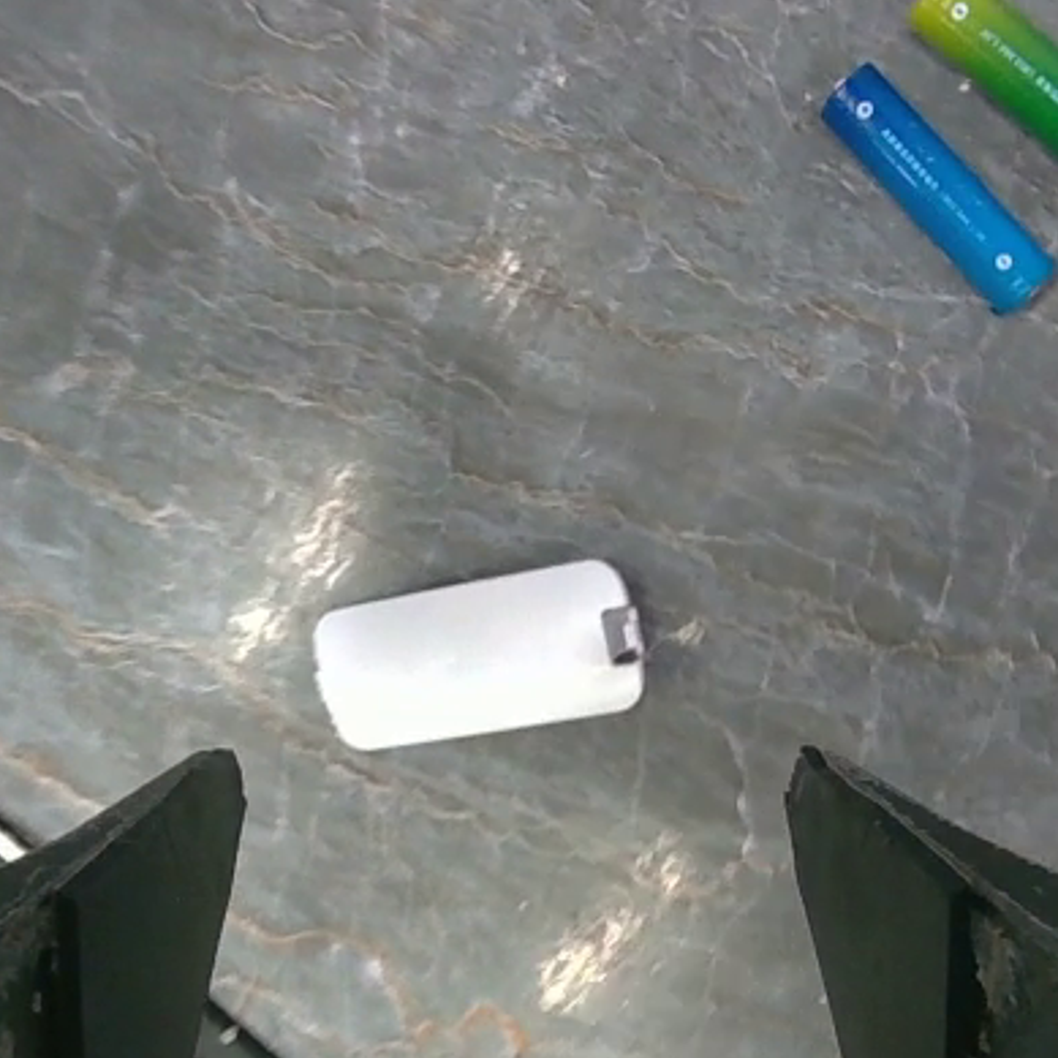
When the small white battery cover @ (477, 654) and the blue battery @ (939, 189) are compared by camera distance, the farther is the small white battery cover.
The width of the small white battery cover @ (477, 654) is 27 mm.
The scene depth at the green battery @ (1040, 96) is 153 mm.
